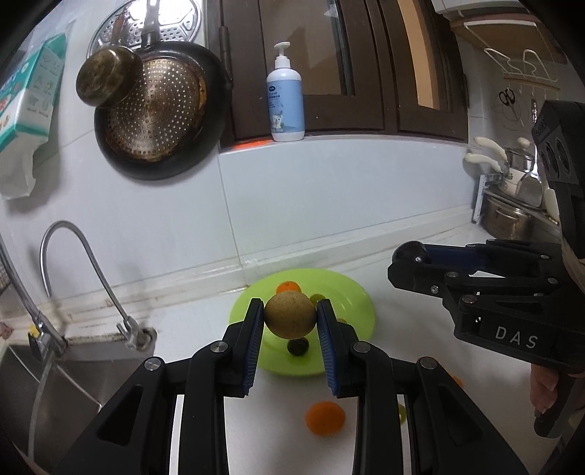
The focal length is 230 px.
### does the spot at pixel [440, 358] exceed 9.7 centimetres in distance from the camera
Yes

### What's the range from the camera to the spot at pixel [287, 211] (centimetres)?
39.5 centimetres

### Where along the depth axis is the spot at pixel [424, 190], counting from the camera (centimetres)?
46.4 centimetres

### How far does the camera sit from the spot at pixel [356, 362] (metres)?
0.070 metres

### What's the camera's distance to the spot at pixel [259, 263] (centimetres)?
41.5 centimetres

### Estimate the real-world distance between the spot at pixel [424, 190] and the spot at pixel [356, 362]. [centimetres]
53.0 centimetres

